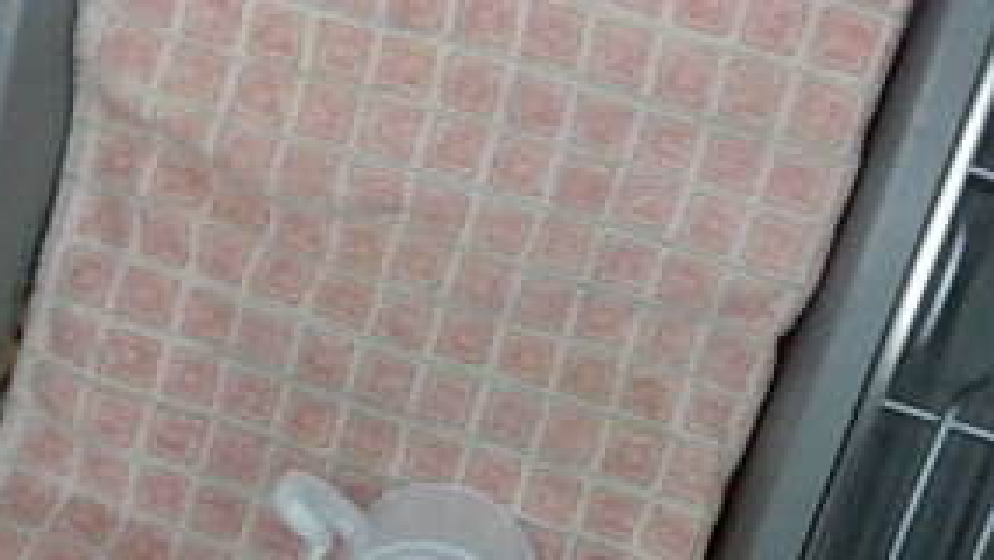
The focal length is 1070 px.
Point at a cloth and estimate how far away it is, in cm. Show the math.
Location: (495, 246)
Opposite edges: (64, 175), (758, 406)
Span in pixels = sqrt((758 - 64)^2 + (406 - 175)^2) = 731 px
True span ≈ 25.4 cm
Distance = focal length * true span / span in pixels = 1070 * 25.4 / 731 = 37.2 cm
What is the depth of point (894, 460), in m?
0.433
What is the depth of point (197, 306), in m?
0.374
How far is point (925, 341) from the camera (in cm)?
42.4
